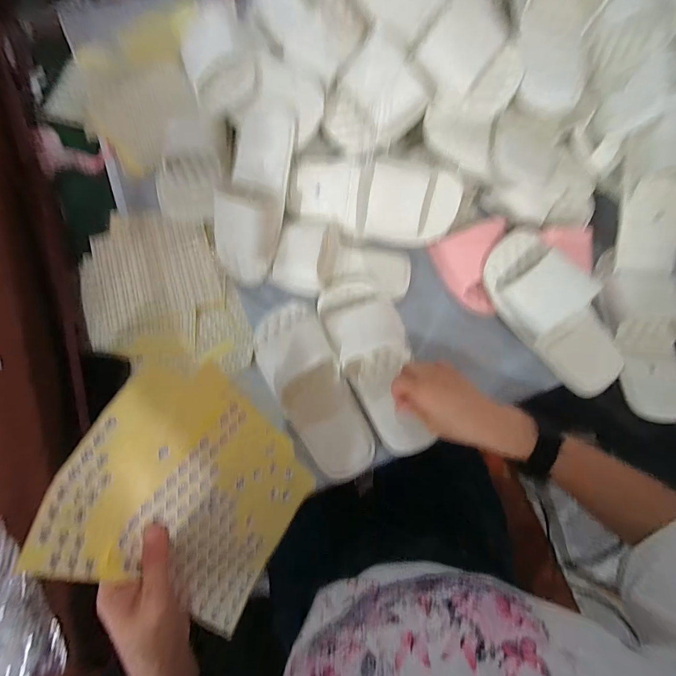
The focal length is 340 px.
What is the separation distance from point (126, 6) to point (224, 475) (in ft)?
3.00

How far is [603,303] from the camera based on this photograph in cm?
47.8

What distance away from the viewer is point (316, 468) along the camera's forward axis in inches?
16.77

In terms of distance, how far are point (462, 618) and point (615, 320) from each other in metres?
0.43

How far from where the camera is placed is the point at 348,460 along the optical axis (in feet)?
1.40

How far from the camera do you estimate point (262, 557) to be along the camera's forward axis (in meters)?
0.37

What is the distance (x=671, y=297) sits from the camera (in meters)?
0.46

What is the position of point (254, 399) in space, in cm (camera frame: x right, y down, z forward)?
(-11.0, 8.1, 45.2)

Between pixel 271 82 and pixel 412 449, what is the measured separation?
50.4 centimetres

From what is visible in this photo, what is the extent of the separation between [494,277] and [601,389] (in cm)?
21.0

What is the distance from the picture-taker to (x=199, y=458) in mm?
330

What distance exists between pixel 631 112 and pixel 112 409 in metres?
0.68

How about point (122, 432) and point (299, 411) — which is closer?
point (122, 432)

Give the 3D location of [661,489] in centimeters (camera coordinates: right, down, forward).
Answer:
(29.9, 14.0, 31.5)

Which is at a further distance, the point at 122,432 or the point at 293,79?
the point at 293,79

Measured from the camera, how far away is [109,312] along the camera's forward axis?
0.48 m

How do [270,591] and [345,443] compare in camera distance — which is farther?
[270,591]

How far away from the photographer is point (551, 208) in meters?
0.48

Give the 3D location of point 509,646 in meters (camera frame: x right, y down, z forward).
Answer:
(0.111, 0.199, 0.219)

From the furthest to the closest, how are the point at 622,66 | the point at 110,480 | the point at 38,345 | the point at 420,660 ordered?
the point at 622,66 → the point at 38,345 → the point at 110,480 → the point at 420,660

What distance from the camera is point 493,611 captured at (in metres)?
0.25

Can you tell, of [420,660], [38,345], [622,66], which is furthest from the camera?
[622,66]

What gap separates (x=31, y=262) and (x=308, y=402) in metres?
0.40
